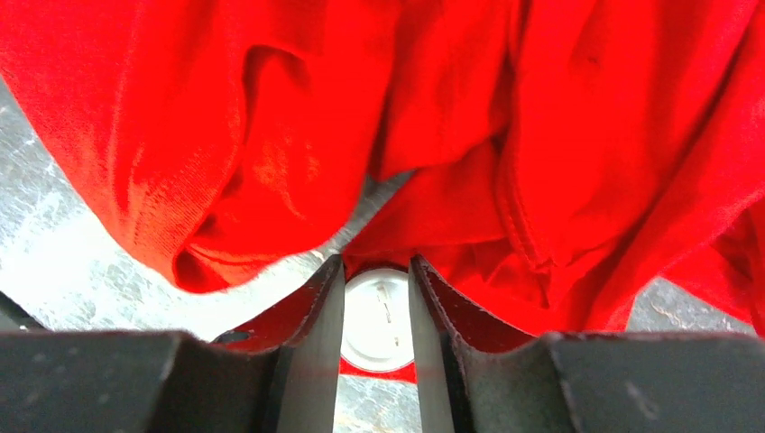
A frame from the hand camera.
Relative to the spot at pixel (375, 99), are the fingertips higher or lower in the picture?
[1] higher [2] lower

2

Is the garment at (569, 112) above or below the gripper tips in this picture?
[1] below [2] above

2

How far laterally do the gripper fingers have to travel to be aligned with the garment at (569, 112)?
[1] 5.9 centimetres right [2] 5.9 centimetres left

1

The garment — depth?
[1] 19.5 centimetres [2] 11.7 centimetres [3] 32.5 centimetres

2

